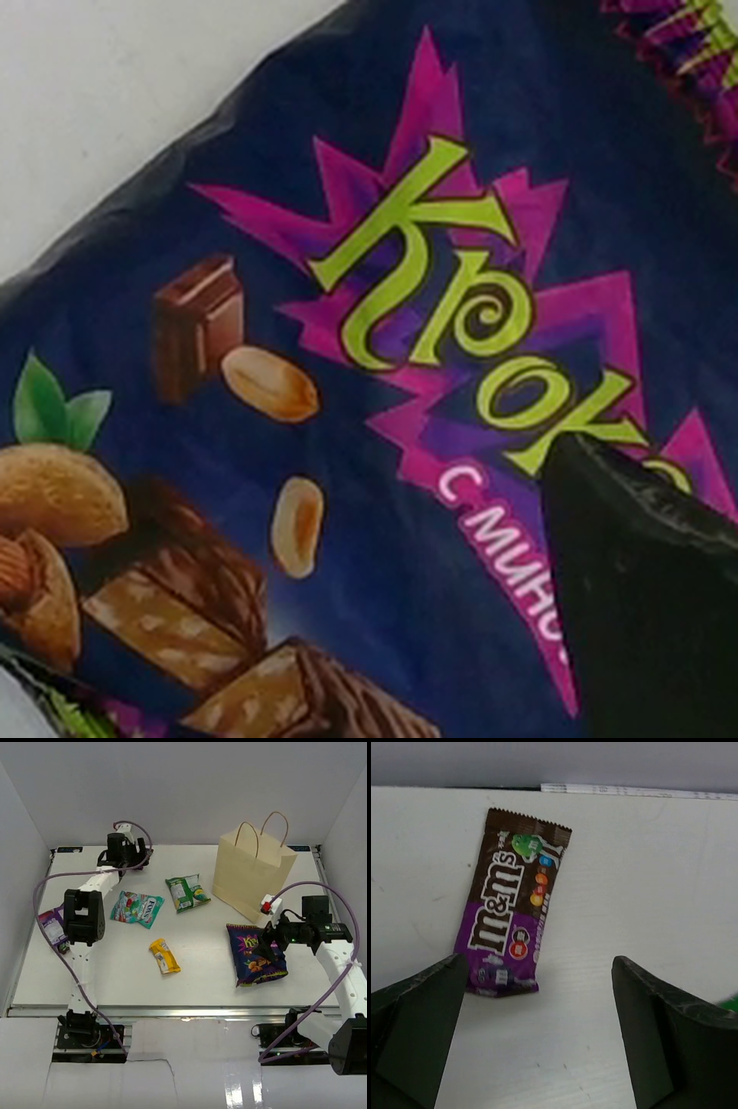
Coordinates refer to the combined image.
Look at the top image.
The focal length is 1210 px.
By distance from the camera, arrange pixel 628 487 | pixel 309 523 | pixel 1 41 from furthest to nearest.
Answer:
pixel 1 41
pixel 309 523
pixel 628 487

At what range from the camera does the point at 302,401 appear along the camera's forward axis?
8.72 inches

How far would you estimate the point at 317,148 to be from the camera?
0.782 ft

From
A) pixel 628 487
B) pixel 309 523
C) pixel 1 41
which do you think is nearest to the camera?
pixel 628 487

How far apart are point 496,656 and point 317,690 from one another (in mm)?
33

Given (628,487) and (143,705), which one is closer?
(628,487)

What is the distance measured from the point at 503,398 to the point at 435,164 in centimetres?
4.6

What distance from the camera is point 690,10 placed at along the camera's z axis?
255mm

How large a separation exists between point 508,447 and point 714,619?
126 millimetres

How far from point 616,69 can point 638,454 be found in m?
0.076

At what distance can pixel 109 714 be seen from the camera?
25.9cm

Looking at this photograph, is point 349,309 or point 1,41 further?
point 1,41

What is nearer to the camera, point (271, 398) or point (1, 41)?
point (271, 398)

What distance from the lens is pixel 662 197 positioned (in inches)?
9.33

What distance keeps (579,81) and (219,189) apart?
7.3 cm

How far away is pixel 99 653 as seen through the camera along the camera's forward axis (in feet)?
0.725

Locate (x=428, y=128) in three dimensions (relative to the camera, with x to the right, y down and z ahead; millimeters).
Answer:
(11, -46, 232)

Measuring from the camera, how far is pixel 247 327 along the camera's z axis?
0.225 metres

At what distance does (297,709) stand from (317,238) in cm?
8.7

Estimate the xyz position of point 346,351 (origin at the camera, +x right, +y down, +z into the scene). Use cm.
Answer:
(-0.5, -0.3, 22.2)

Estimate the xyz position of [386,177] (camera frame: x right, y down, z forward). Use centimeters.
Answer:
(0.3, -3.7, 23.2)

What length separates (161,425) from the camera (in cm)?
22.3

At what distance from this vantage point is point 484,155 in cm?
23.0
